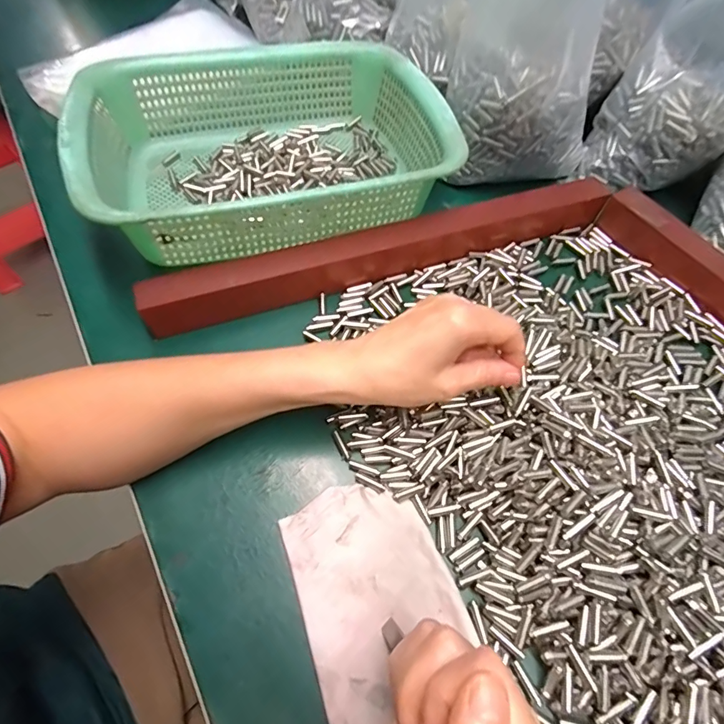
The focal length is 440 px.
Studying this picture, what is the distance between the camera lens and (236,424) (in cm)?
27.2

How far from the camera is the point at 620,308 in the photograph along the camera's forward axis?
0.360m

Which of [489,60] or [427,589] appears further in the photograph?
[489,60]

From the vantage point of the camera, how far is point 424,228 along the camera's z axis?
0.358 m

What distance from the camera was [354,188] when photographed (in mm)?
315

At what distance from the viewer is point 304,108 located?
45.6 cm

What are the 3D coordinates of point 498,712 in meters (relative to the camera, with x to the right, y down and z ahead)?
(0.043, 0.110, 0.137)

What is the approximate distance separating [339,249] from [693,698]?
334mm

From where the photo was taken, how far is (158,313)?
0.309m

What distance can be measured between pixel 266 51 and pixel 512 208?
276 millimetres

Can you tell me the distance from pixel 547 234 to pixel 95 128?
400 mm

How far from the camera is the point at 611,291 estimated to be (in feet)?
1.215

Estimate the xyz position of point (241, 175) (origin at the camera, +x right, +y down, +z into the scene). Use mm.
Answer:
(-114, -176, 411)

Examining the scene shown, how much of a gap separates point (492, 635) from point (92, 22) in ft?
2.844

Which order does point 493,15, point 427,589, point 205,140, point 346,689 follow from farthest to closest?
1. point 205,140
2. point 493,15
3. point 427,589
4. point 346,689

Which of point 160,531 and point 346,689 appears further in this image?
point 160,531

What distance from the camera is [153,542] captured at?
0.261 m

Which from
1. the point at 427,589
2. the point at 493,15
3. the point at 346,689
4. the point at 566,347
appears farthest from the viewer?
the point at 493,15

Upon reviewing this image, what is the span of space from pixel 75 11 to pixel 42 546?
70.2 cm

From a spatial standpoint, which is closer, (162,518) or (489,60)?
(162,518)

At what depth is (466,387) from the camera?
0.269 metres

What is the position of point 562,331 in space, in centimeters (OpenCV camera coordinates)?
(15.5, -2.4, 33.6)

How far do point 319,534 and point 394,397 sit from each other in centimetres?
9.5
